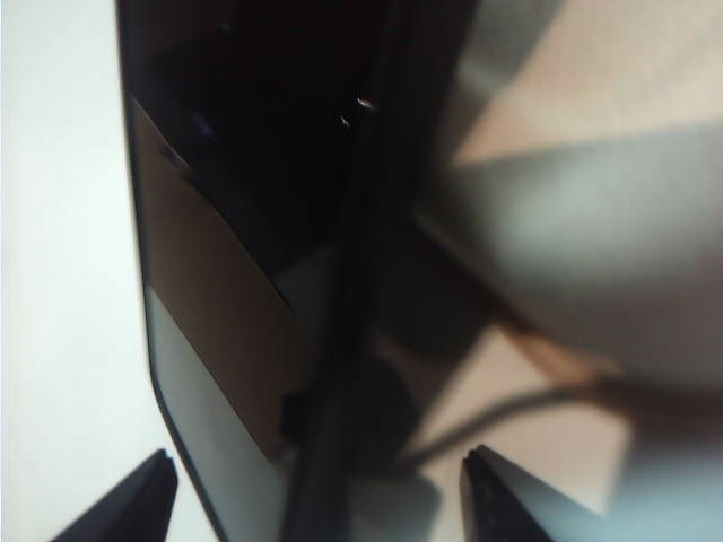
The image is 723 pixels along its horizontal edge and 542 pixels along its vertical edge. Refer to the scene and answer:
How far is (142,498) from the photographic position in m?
0.090

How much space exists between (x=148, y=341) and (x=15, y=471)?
13.7 cm

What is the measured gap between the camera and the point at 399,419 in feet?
0.393

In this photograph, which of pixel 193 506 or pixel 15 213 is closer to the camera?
pixel 193 506

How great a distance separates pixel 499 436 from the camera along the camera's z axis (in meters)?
0.104

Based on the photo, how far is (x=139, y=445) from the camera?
18.8 centimetres

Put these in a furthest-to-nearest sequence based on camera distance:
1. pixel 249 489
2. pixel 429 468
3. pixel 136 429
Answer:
pixel 136 429
pixel 249 489
pixel 429 468

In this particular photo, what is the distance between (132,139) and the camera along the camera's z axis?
213 millimetres

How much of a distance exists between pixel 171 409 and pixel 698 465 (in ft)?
0.503

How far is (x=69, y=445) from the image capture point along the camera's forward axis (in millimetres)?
222

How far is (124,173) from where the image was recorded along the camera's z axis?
217 millimetres

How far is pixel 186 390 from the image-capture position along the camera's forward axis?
0.172 metres

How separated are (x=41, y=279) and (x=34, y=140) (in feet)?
0.275

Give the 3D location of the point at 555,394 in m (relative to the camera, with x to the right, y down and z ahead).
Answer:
(0.036, 0.024, 0.098)

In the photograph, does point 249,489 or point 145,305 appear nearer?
point 249,489

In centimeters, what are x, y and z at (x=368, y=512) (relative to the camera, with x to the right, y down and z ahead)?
(0.0, 5.8, 12.3)

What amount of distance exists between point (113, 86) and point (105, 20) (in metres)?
0.039

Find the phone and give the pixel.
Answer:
(261, 226)
